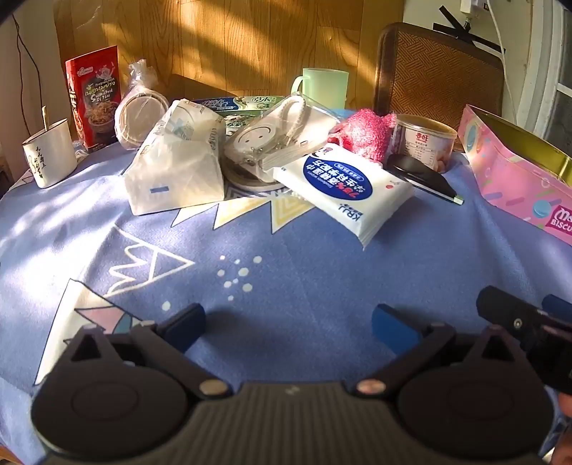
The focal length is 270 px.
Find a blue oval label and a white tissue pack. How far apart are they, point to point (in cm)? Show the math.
Blue oval label: at (343, 186), depth: about 19.5 cm
White tissue pack: at (177, 161), depth: about 19.3 cm
Gap in the image plane: about 13.3 cm
Depth gap = 19.5 - 19.3 = 0.2 cm
Distance = sqrt(gap in the image plane^2 + depth gap^2) = sqrt(13.3^2 + 0.2^2) = 13.3 cm
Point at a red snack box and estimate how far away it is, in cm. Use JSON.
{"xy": [95, 97], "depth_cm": 31.2}
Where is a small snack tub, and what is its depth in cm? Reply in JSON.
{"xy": [424, 141], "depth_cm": 27.2}
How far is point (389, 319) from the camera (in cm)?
11.9
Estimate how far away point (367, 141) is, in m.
0.250
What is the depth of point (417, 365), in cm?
6.6
